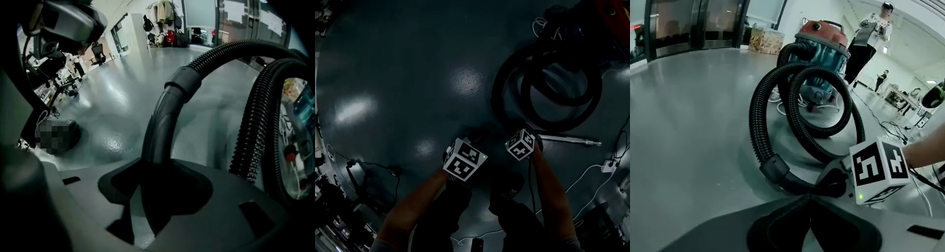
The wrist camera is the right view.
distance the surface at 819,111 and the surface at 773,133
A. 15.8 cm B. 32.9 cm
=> B. 32.9 cm
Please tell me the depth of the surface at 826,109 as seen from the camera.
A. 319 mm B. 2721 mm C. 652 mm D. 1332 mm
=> C. 652 mm
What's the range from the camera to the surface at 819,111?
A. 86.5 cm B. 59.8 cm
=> B. 59.8 cm
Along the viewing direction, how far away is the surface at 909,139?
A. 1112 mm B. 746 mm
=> B. 746 mm
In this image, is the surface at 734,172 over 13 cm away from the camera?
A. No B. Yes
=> B. Yes
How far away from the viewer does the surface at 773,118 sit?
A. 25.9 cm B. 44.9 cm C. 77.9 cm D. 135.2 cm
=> B. 44.9 cm
